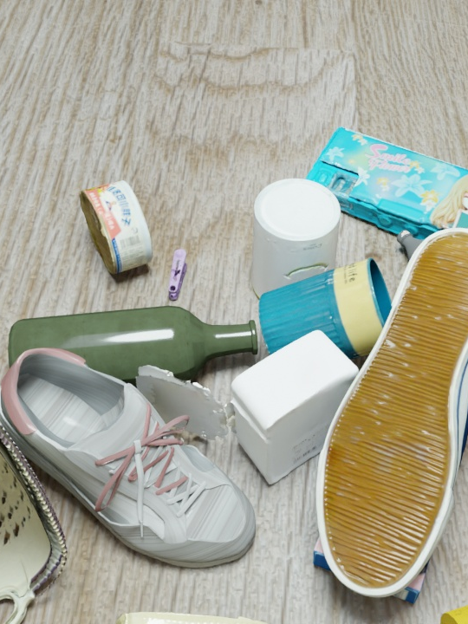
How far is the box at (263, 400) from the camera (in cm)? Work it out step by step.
Endpoints: (136, 377), (354, 376)
Real span ~ 17.9 cm
Span in the image = sqrt((354 - 136)**2 + (377 - 376)**2) = 218 px
Focal length ~ 800 px
Distance = focal length * real span / span in the image = 800 * 17.9 / 218 = 65.7 cm
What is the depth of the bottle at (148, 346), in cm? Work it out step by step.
Endpoints: (7, 350), (258, 338)
Real span ~ 22.1 cm
Span in the image = sqrt((258 - 7)**2 + (350 - 338)**2) = 251 px
Distance = focal length * real span / span in the image = 800 * 22.1 / 251 = 70.4 cm
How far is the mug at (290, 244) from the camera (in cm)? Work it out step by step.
Endpoints: (292, 178), (292, 283)
Real span ~ 10.0 cm
Span in the image = 283 - 178 = 105 px
Distance = focal length * real span / span in the image = 800 * 10.0 / 105 = 76.2 cm
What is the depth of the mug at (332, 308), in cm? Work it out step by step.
Endpoints: (258, 306), (391, 306)
Real span ~ 12.1 cm
Span in the image = 391 - 258 = 133 px
Distance = focal length * real span / span in the image = 800 * 12.1 / 133 = 72.8 cm
